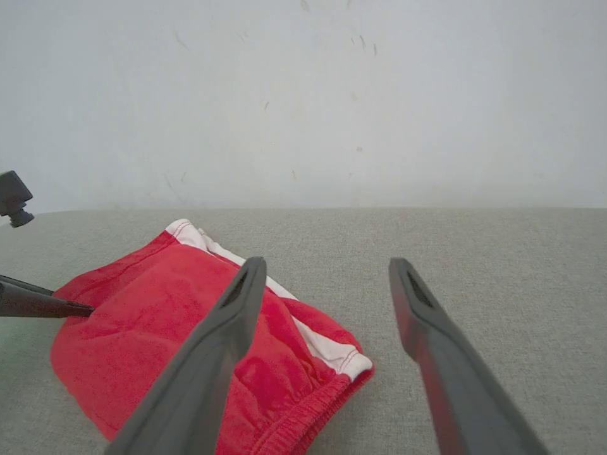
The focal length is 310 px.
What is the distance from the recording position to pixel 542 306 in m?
0.26

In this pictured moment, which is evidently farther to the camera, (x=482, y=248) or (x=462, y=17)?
(x=462, y=17)

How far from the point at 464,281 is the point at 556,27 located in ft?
1.25

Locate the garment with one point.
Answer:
[134, 316]

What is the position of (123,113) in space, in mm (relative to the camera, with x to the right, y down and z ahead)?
(-325, -207, 584)

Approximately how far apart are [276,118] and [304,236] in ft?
0.81

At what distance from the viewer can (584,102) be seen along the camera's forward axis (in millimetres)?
425

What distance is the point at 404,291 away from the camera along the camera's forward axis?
0.09 m

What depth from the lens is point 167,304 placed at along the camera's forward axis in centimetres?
28.3

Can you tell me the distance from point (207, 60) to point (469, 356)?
55.6cm

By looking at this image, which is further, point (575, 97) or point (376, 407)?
point (575, 97)

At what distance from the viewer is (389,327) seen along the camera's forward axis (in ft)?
0.86

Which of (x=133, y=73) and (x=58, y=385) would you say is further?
(x=133, y=73)

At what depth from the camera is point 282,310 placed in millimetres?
242

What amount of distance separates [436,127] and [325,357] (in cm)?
42.3

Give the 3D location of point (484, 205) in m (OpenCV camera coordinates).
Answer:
(0.336, -0.041, 0.557)

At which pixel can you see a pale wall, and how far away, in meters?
[331, 95], 0.495 meters

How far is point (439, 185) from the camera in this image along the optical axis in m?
0.55

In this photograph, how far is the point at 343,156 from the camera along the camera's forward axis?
553 millimetres
